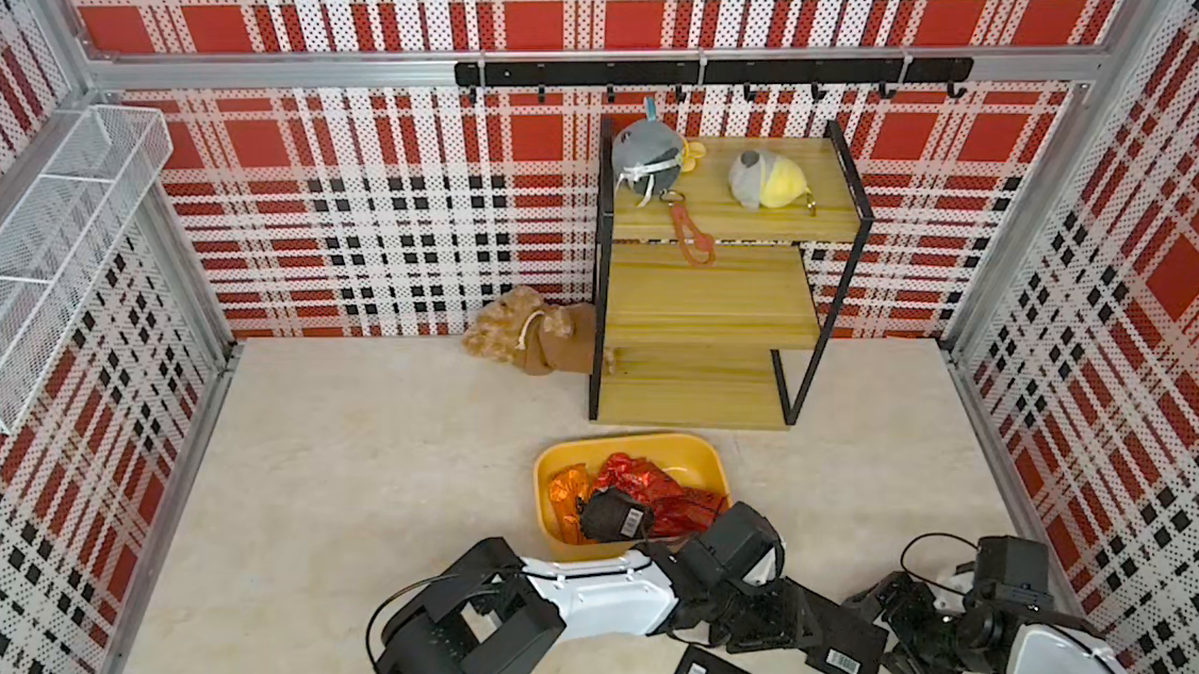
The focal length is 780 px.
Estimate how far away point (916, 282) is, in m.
1.204
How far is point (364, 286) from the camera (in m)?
1.219
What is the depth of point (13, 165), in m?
0.814
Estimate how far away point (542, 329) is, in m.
1.093
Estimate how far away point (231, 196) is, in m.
1.085
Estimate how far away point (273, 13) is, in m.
0.882
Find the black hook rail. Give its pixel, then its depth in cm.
(474, 71), 89.8 cm
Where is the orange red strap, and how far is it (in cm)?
(701, 248), 86.1 cm
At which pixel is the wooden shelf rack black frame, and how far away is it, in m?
(718, 260), 0.847 m
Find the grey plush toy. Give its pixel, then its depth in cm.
(647, 154), 86.7 cm
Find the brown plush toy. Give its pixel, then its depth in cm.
(542, 338), 111.1 cm
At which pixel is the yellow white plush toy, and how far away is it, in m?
(759, 178), 0.866 m
